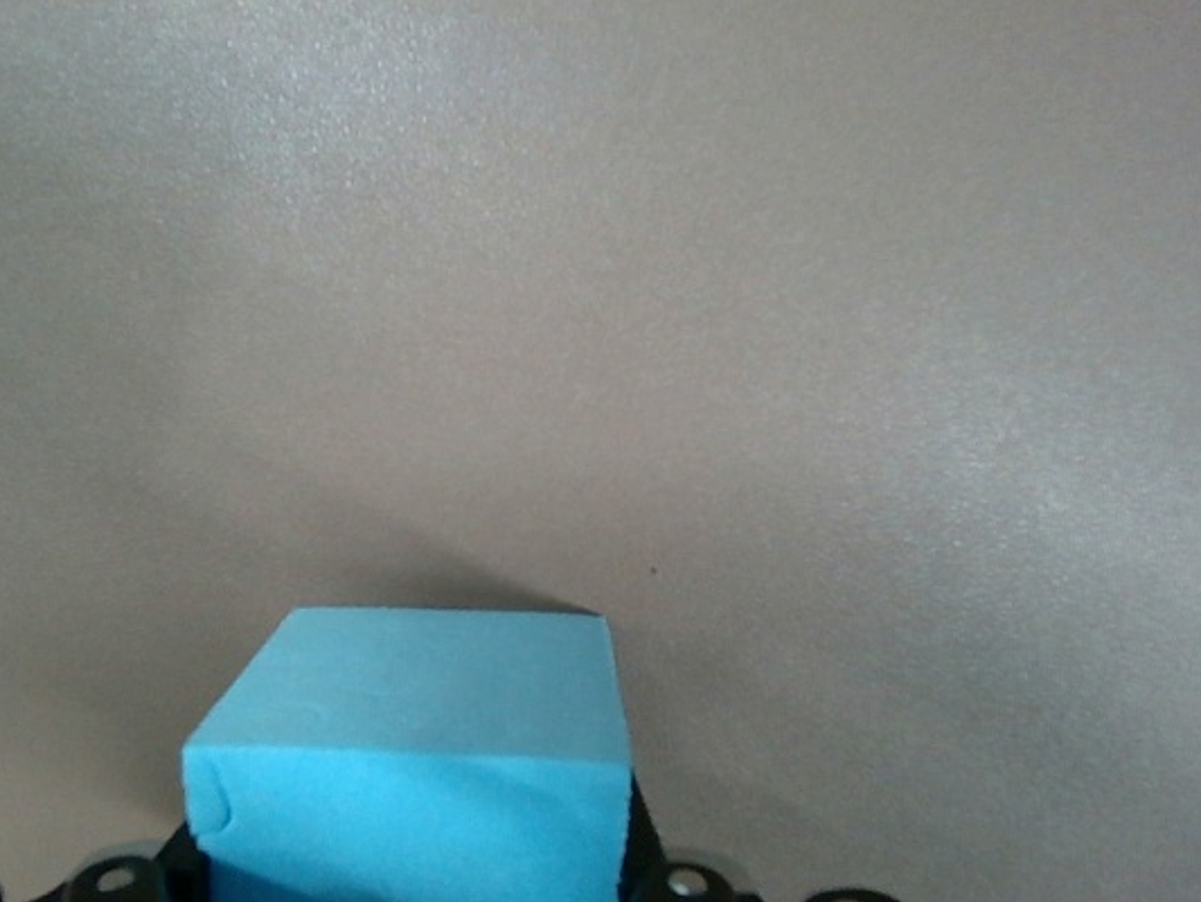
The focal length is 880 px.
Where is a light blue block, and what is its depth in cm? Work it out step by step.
Location: (406, 779)
Opposite edges: (190, 817), (625, 817)
Apparent size = 625 − 190 = 435 px
True size ≈ 6.0 cm
Depth = focal length × true size ÷ apparent size = 880 × 6.0 ÷ 435 = 12.1 cm
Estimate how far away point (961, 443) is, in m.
0.16
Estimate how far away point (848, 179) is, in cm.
15.3
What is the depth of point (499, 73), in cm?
15.5
